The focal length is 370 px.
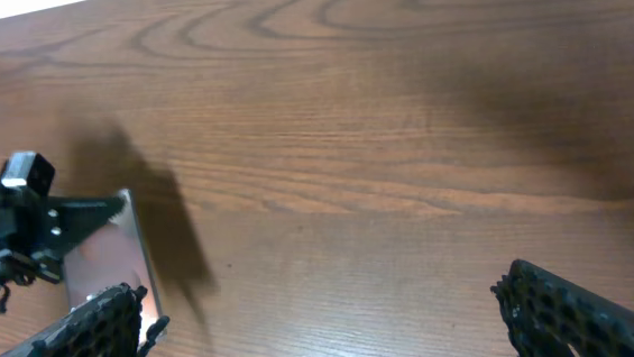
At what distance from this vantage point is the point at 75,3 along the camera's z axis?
0.595m

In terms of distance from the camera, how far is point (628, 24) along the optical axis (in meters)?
0.351

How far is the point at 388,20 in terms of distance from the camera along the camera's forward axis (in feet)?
1.390

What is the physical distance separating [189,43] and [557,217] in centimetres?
48.5

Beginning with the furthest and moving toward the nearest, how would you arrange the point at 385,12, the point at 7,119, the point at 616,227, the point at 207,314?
the point at 7,119, the point at 385,12, the point at 207,314, the point at 616,227

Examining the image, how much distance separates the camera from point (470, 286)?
33.4cm

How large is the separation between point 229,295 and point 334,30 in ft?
1.089

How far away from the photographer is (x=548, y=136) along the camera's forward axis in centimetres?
34.6

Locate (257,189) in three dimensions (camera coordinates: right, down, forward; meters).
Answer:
(-0.068, 0.012, 0.418)

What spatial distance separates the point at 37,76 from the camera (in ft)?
1.899

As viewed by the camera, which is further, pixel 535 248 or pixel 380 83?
pixel 380 83

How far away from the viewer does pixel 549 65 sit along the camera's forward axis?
1.187ft

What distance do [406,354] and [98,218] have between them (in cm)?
33.4

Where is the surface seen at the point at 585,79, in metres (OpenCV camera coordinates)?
(0.255, -0.095, 0.349)

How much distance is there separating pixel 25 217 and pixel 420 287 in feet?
1.257

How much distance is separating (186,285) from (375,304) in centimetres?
21.3

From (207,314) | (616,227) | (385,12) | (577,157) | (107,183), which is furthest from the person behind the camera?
(107,183)

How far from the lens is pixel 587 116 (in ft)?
1.120

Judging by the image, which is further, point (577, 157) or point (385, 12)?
point (385, 12)

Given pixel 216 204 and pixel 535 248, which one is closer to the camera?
pixel 535 248

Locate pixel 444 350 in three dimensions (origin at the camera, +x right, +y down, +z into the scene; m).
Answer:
(0.114, 0.153, 0.328)

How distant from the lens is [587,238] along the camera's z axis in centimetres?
31.8
